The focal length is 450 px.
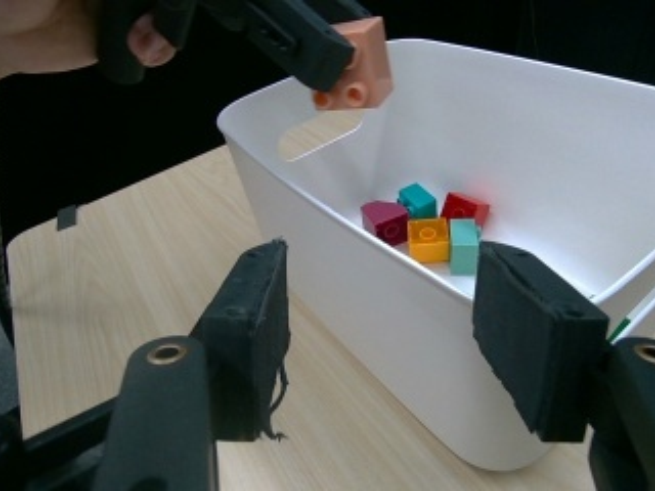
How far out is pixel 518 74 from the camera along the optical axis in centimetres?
28.7

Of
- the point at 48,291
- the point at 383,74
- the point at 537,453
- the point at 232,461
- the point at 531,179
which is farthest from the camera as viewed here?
the point at 48,291

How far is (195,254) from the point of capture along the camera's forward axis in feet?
1.407

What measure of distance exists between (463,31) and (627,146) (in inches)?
46.68

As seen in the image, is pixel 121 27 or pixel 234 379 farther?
pixel 121 27

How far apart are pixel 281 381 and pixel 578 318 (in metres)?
0.261

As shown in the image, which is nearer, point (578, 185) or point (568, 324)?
point (568, 324)

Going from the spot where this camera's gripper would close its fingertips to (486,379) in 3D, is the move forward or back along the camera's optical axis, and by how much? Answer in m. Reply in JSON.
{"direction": "forward", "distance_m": 0.055}

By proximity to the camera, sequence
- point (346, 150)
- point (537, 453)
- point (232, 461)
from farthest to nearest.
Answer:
point (346, 150) > point (232, 461) > point (537, 453)

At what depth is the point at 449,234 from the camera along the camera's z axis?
1.122 ft

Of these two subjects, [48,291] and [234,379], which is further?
[48,291]

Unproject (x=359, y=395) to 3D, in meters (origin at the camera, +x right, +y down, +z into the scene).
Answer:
(0.021, 0.097, 0.286)

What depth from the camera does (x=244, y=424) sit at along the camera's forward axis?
0.078m

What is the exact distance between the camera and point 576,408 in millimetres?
69

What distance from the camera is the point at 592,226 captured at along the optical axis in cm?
29.0

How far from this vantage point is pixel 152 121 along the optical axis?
0.914m

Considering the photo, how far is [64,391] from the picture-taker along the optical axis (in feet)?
1.087

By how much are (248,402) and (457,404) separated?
0.489 feet

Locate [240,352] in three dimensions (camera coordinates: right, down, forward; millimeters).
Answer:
(-14, 18, 74)

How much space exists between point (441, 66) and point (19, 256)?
0.459 meters

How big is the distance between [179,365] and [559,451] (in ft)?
0.812

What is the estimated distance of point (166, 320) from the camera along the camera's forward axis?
1.212ft

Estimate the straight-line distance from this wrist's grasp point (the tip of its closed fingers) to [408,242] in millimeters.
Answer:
270

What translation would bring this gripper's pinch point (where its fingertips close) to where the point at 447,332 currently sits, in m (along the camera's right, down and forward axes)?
(0.032, 0.026, 0.053)

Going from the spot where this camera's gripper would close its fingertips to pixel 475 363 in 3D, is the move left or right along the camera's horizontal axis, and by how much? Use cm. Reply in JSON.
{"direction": "right", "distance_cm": 4.3}

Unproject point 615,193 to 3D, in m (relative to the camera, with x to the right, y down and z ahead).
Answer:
(0.178, -0.032, 0.267)

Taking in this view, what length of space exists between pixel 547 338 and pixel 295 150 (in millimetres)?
510
